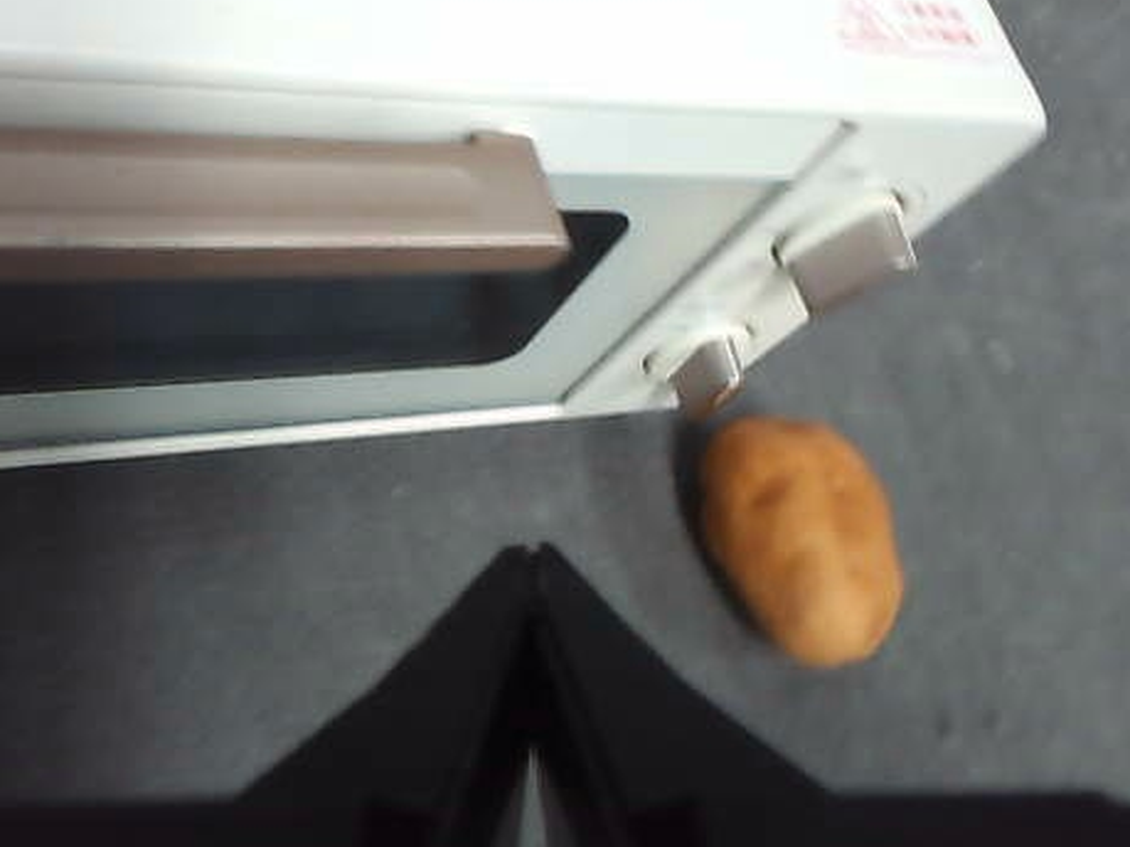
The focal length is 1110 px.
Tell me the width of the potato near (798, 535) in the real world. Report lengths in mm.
64 millimetres.
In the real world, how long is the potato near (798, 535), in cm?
9.5 centimetres.
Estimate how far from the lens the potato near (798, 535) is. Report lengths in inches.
15.6 inches.
